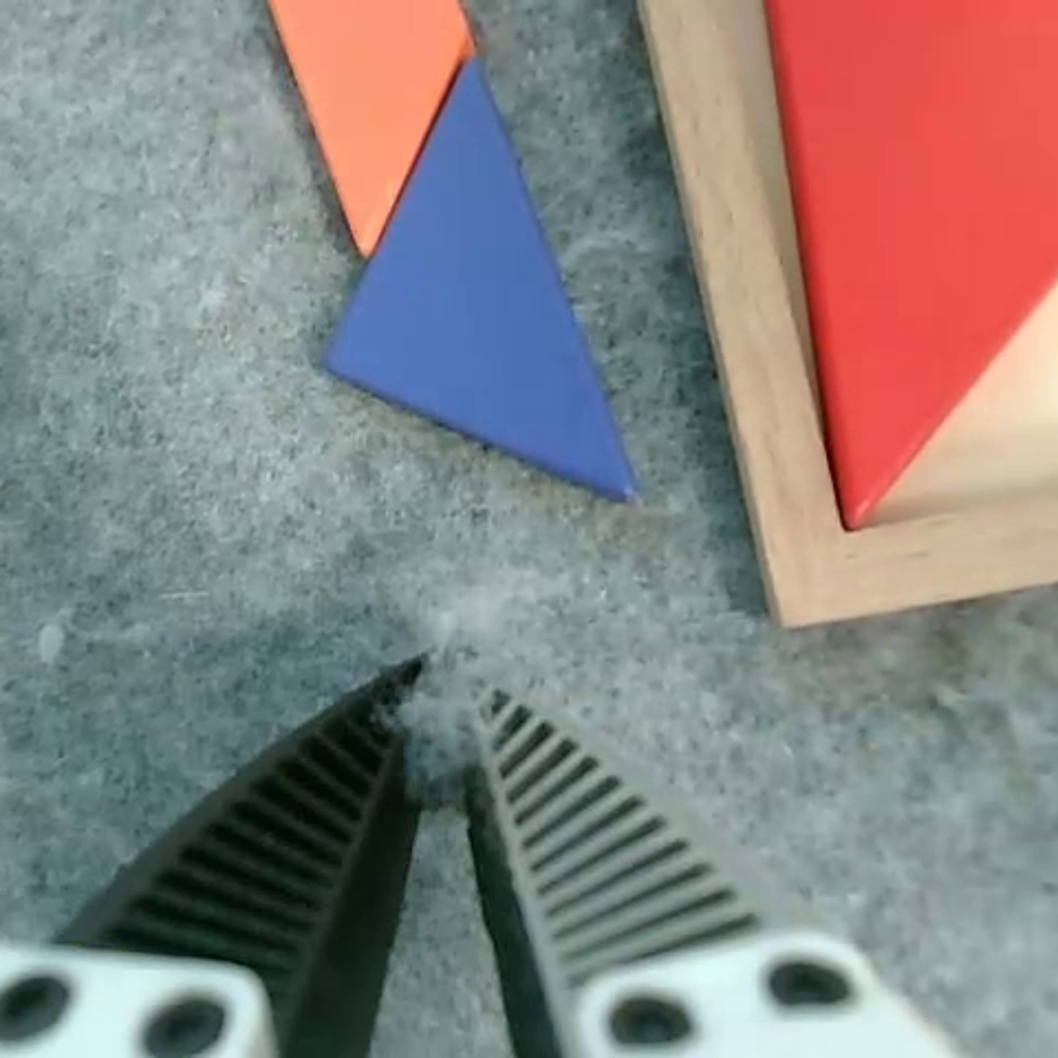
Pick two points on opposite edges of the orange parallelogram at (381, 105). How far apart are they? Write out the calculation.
Physical size: about 2.1 cm
Endpoints: (313, 129), (453, 81)
Apparent size = sqrt((453 - 313)^2 + (129 - 81)^2) = 148 px
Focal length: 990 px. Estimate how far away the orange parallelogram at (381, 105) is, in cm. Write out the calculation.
Depth = focal length * physical size / apparent size = 990 * 2.1 / 148 = 14.0 cm
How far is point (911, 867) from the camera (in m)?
0.13
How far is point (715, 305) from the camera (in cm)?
13.1
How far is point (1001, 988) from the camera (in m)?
0.12
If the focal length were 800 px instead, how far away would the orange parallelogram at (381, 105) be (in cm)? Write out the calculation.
Depth = focal length * physical size / apparent size = 800 * 2.1 / 148 = 11.4 cm
